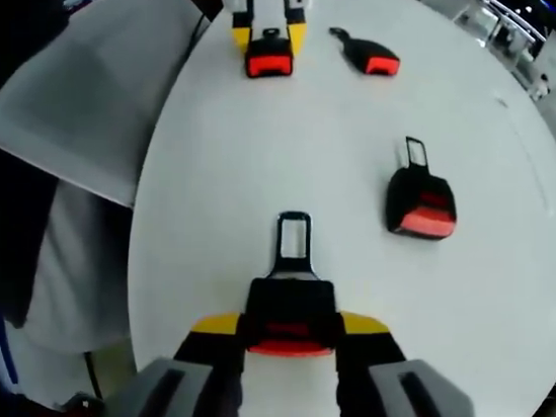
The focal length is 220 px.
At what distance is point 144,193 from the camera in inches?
6.23

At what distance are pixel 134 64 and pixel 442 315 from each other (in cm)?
39.9

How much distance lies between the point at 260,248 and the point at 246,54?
200 millimetres

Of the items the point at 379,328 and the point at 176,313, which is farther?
the point at 176,313

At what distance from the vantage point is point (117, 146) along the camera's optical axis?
0.155 m

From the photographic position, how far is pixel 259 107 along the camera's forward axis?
18.4 cm

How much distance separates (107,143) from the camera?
142 mm

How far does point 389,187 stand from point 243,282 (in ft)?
0.403

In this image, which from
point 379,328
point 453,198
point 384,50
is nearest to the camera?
point 379,328

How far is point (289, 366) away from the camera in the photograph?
0.108m

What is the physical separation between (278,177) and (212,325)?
108 mm

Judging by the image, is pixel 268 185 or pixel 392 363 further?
pixel 268 185

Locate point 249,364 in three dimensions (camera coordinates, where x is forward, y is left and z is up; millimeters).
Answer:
(109, 19, -100)

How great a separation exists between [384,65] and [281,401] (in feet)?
1.090

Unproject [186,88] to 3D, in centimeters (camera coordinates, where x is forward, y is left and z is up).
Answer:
(20.7, 10.7, 14.3)

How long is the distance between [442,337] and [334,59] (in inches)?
12.35

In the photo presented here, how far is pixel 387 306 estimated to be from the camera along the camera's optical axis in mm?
118

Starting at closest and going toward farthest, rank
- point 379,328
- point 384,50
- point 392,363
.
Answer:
point 392,363 → point 379,328 → point 384,50

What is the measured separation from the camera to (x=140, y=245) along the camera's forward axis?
142 millimetres

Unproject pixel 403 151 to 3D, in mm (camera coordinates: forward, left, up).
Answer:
(161, -110, 52)

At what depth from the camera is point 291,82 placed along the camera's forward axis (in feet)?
0.646

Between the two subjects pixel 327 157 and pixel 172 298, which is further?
pixel 327 157

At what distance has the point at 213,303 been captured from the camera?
0.411 feet
